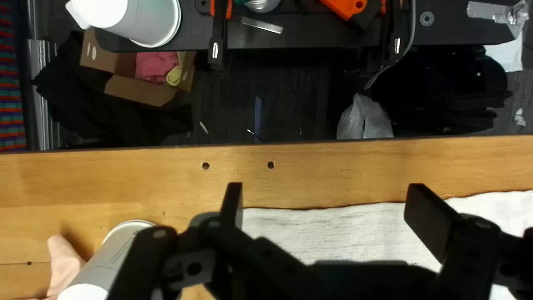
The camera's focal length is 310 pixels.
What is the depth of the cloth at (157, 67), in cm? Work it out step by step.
True span: about 15.0 cm
Edge pixels: (136, 67), (174, 67)
Span in pixels = 174 - 136 = 38 px
Distance from the camera = focal length * true span / span in pixels = 310 * 15.0 / 38 = 122.4 cm
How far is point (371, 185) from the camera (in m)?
0.382
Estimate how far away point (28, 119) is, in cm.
115.0
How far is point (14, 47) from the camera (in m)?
1.114
